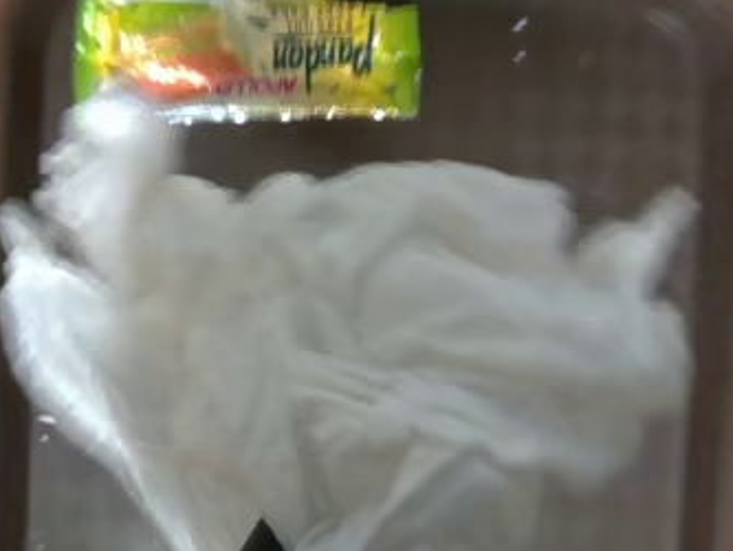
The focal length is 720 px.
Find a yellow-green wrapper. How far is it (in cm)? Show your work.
Position in the image: (241, 49)
Endpoints: (75, 48), (419, 48)
Size in pixels = 419 - 75 = 344 px
Real size ≈ 13.2 cm
Distance from the camera = focal length * real size / size in pixels = 720 * 13.2 / 344 = 27.6 cm
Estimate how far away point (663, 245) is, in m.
0.296
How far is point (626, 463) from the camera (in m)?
0.283
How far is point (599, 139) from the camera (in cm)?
29.8
